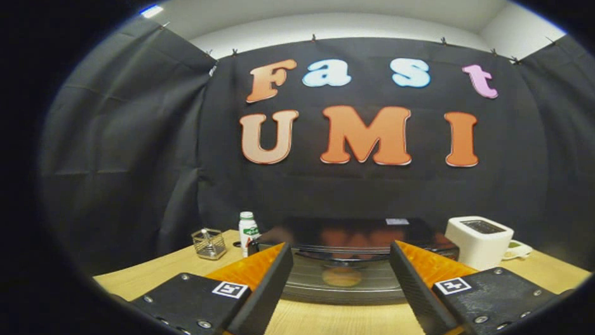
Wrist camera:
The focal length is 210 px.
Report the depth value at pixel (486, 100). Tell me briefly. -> Its depth is about 60.4 centimeters.
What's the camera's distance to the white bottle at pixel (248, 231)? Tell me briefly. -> It's about 50.5 centimeters away.
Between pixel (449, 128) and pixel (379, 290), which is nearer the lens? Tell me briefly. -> Pixel (379, 290) is closer to the camera.
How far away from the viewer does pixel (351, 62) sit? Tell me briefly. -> Estimated at 82.3 centimeters.
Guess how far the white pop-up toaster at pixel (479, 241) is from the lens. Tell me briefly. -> Roughly 30.1 centimeters.
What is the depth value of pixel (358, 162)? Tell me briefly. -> That's 78.3 centimeters.
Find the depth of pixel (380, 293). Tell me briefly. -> Somewhere near 27.8 centimeters.
